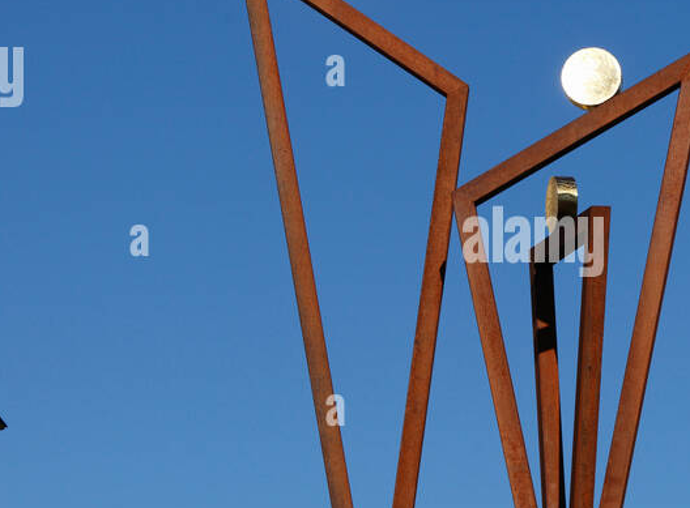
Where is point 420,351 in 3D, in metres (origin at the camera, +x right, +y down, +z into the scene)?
(0.55, 0.72, 15.96)

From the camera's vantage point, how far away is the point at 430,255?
16.1 m

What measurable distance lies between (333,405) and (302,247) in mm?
1234

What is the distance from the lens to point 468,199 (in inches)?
626

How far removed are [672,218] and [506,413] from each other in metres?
1.86

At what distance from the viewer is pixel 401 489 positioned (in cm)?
1574

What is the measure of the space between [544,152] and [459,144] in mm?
680

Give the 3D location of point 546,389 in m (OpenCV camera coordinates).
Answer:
(1.50, 1.01, 16.04)

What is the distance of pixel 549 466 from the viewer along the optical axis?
51.9ft

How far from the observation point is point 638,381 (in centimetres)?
1546

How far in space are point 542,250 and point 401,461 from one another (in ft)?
6.13

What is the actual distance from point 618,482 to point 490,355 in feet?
4.35

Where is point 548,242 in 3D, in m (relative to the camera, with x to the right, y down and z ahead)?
(1.49, -0.09, 15.86)

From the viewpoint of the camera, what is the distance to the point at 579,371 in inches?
631

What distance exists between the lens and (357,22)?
1635cm

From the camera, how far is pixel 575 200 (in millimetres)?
15607

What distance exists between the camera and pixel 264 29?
54.3ft
